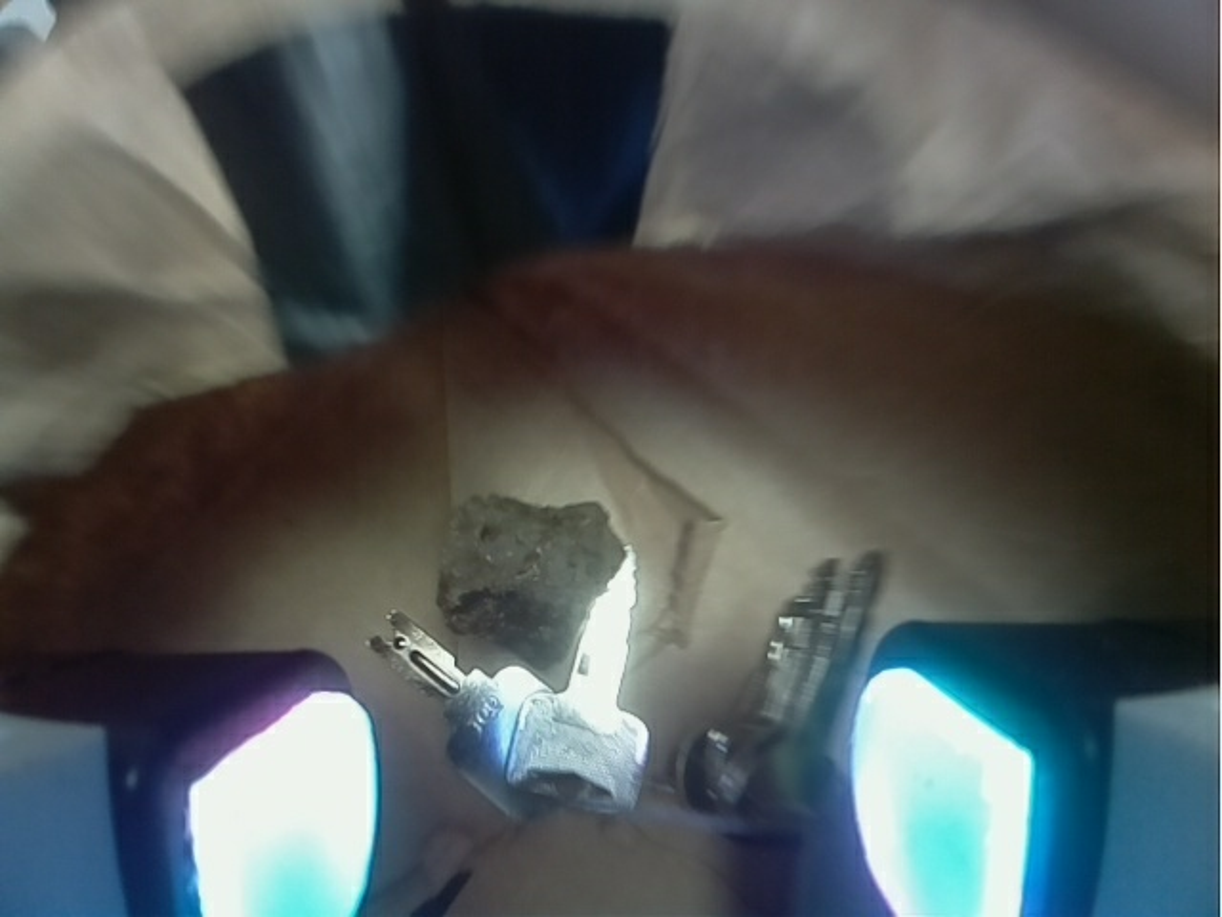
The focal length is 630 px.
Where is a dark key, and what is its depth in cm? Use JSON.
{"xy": [802, 660], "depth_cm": 12.8}
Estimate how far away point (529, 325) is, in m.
0.14
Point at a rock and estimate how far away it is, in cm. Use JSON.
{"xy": [526, 568], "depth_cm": 10.9}
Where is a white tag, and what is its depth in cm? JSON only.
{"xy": [554, 736], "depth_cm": 12.2}
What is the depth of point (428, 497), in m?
0.13
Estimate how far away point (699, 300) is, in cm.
12.9
